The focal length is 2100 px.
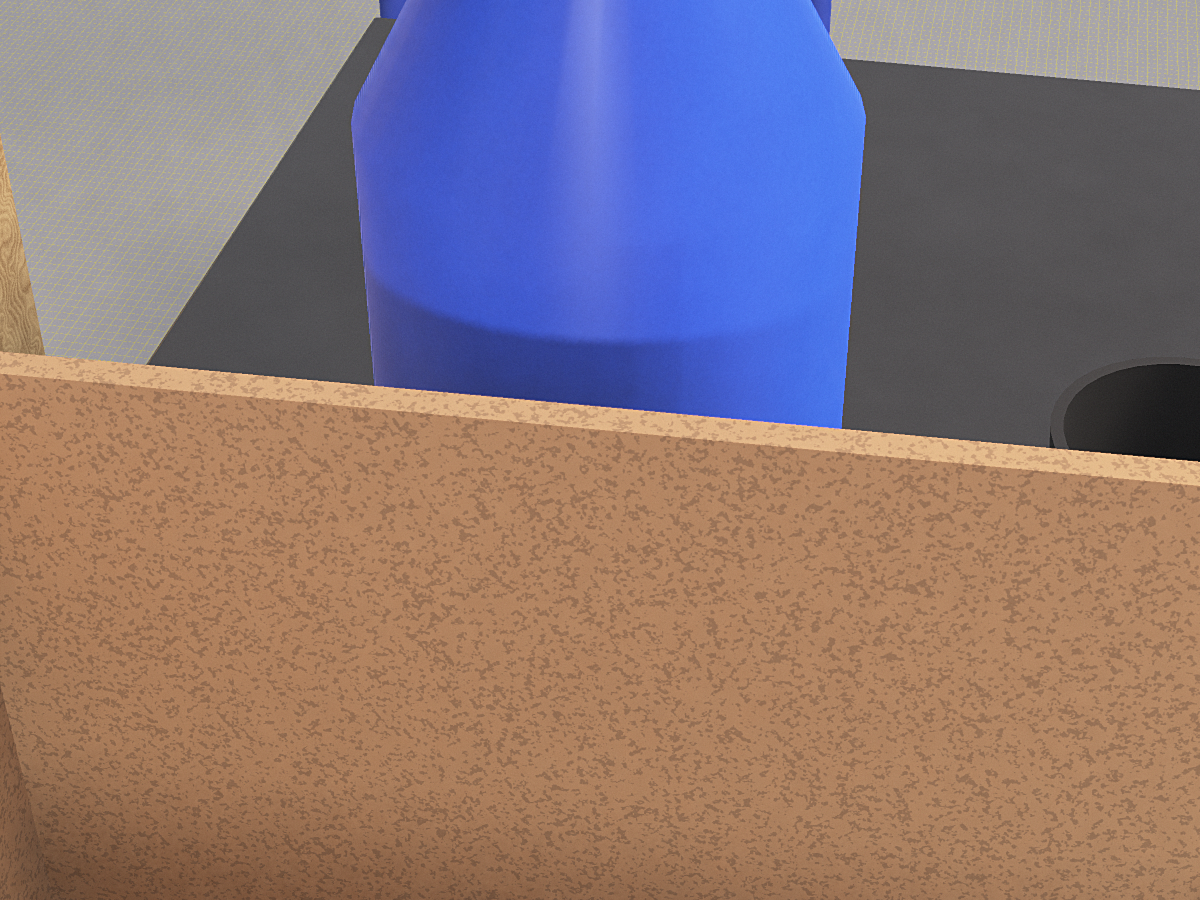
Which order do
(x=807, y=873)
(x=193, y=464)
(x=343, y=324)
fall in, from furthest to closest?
1. (x=343, y=324)
2. (x=807, y=873)
3. (x=193, y=464)

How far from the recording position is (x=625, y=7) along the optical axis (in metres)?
0.32

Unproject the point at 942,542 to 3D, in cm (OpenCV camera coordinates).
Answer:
(5.1, 1.4, 31.1)

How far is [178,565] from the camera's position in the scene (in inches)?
13.38

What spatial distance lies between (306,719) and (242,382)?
0.07m

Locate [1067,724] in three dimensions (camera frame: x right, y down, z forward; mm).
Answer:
(73, 43, 329)

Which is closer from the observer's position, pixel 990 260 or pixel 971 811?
pixel 971 811

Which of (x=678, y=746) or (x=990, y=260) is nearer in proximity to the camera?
(x=678, y=746)

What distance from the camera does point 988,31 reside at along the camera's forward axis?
299.6 cm

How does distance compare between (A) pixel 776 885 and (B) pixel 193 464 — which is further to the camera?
(A) pixel 776 885

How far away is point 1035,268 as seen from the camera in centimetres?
74.9

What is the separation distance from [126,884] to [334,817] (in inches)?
1.94

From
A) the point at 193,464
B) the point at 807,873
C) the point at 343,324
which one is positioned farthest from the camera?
the point at 343,324

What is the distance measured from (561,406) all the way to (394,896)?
115mm

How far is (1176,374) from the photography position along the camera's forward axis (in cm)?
50.6

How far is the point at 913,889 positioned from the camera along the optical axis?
35.8cm

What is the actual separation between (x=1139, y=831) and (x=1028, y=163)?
505mm

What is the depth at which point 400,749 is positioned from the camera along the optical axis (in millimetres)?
357

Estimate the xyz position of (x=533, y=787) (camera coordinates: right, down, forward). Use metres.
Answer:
(-0.011, 0.057, 0.358)

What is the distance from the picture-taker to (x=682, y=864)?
1.192 feet

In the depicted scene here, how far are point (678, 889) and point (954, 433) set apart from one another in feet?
1.09

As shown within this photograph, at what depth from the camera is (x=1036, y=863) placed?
0.35 m
